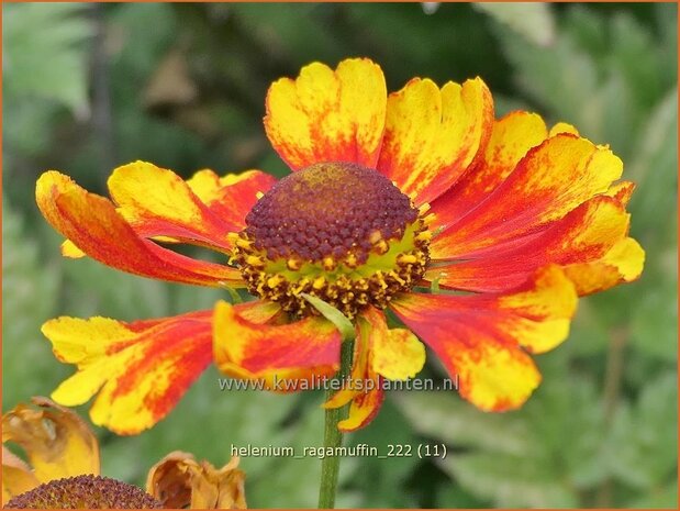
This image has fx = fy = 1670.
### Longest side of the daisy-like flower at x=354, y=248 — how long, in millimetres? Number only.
62

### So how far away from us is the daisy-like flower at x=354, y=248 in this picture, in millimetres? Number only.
173

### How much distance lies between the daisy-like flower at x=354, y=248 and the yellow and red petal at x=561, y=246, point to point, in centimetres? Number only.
2.1

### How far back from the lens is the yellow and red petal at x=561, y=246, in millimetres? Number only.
170

